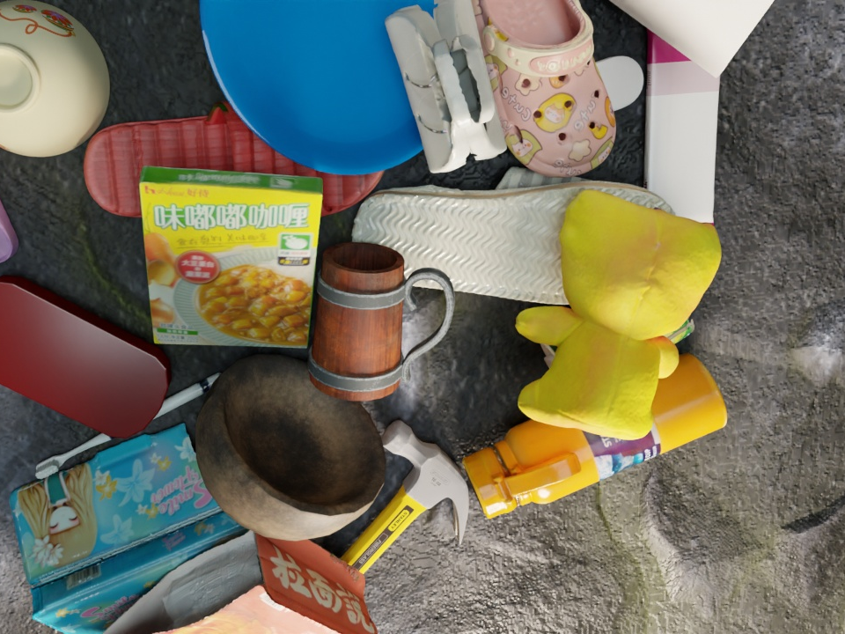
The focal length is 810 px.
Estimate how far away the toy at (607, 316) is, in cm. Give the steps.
Edges: (654, 209), (563, 428)
Real size ≈ 18.8 cm
Size in pixels = sqrt((654 - 563)^2 + (428 - 209)^2) = 237 px
Distance = focal length * real size / size in pixels = 810 * 18.8 / 237 = 64.3 cm
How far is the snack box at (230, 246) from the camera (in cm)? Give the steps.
Edges: (144, 257), (317, 256)
Real size ≈ 13.7 cm
Size in pixels = sqrt((317 - 144)^2 + (257 - 256)^2) = 173 px
Distance = focal length * real size / size in pixels = 810 * 13.7 / 173 = 64.1 cm
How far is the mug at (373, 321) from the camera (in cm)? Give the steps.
Edges: (375, 244), (375, 400)
Real size ≈ 12.9 cm
Size in pixels = 400 - 244 = 156 px
Distance = focal length * real size / size in pixels = 810 * 12.9 / 156 = 67.0 cm
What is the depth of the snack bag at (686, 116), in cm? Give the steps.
Edges: (649, 32), (712, 222)
Real size ≈ 17.4 cm
Size in pixels = sqrt((712 - 649)^2 + (222 - 32)^2) = 200 px
Distance = focal length * real size / size in pixels = 810 * 17.4 / 200 = 70.5 cm
